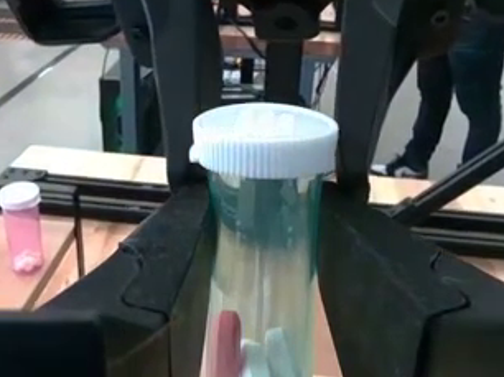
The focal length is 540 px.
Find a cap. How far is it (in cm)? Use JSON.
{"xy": [261, 140], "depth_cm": 9.7}
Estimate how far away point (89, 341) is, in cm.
3.4
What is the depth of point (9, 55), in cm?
381.1
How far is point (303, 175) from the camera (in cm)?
9.9
